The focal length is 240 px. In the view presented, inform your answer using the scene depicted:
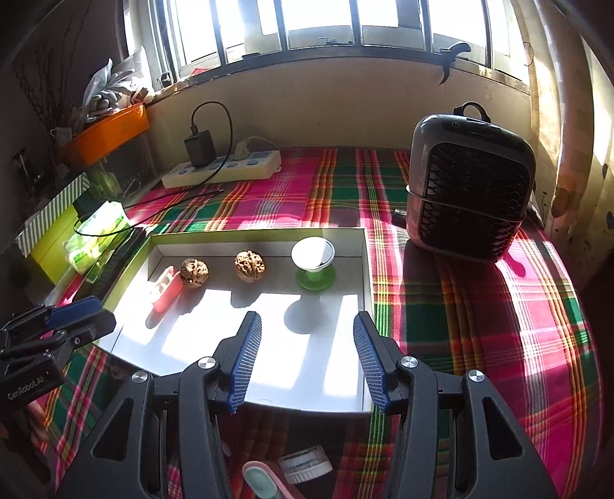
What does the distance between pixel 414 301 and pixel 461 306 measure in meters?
0.045

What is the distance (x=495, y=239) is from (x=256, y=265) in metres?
0.218

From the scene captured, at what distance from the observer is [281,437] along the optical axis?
0.391ft

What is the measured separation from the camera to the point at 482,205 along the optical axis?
15.0 centimetres

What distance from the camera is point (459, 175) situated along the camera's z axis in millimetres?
148

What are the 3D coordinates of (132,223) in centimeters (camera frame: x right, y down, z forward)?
(-31.5, -6.1, 34.3)

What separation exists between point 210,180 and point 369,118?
1.078ft

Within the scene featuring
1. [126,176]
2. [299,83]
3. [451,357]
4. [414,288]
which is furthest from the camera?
[126,176]

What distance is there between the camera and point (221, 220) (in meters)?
0.297

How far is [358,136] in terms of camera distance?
42.7 centimetres

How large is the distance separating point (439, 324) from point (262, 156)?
37.6cm

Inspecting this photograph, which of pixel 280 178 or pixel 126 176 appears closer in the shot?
pixel 280 178

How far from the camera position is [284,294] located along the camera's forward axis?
20.1 cm

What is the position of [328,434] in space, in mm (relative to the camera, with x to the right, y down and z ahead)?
(15, 113, 118)

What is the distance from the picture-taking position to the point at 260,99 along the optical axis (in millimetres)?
402

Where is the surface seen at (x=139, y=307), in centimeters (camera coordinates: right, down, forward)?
(-17.9, 5.5, 20.6)

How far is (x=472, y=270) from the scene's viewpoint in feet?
0.630

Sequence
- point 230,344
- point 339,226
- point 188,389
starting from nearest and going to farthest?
point 188,389
point 230,344
point 339,226

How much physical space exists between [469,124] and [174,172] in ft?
1.685

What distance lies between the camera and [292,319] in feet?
0.600

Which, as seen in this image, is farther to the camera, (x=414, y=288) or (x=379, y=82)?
(x=379, y=82)

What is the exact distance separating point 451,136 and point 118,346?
0.351 metres

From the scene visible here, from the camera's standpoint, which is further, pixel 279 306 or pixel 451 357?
pixel 279 306
